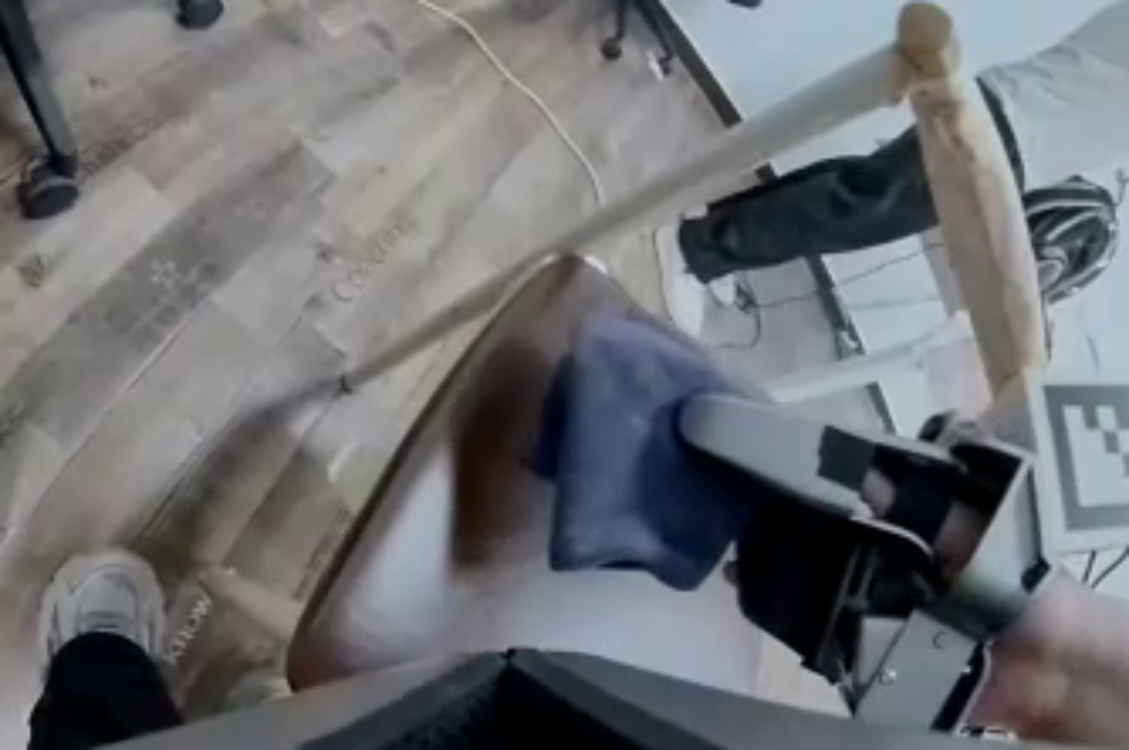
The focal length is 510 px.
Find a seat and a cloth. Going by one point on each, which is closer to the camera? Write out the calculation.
Seat: at (437, 569), depth ≈ 23.1 cm
Cloth: at (640, 498), depth ≈ 20.6 cm
Comparison: 20.6 < 23.1
Closer: cloth
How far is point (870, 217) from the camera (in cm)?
102.1
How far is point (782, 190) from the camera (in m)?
1.145
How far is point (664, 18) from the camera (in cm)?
177.3
